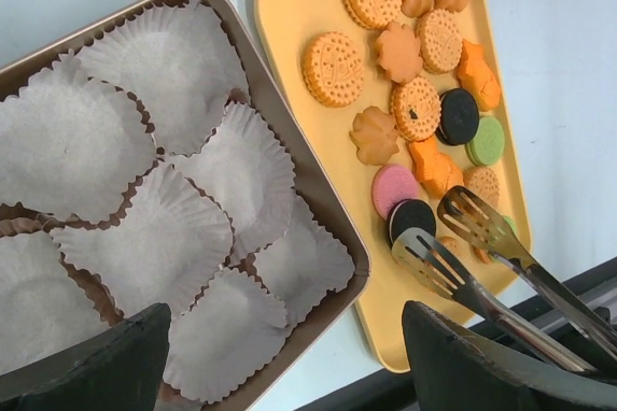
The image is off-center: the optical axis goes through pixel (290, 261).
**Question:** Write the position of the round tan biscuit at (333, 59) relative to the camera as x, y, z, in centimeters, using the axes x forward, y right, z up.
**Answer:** 27.6, 2.9, 13.3

